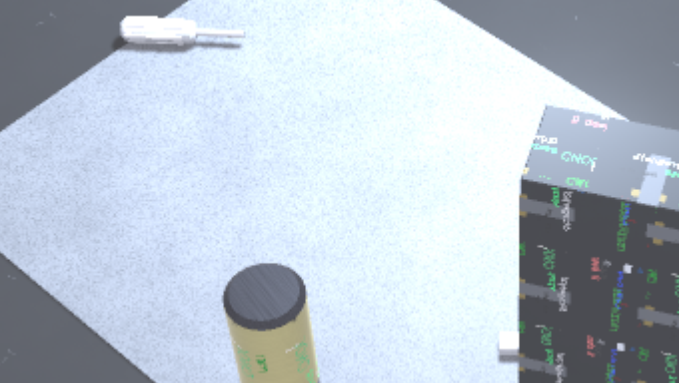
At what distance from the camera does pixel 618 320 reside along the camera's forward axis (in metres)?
0.972

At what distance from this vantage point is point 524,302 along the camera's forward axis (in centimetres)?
98.8

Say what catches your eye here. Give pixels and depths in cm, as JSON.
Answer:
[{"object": "screwdriver", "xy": [168, 30], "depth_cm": 140.2}]

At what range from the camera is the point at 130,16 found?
1.412 metres

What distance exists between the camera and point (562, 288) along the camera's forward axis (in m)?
0.966

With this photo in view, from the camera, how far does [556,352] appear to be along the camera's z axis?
3.334 feet

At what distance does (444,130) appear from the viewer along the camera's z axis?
1331 mm

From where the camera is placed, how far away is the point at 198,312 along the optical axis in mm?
1234
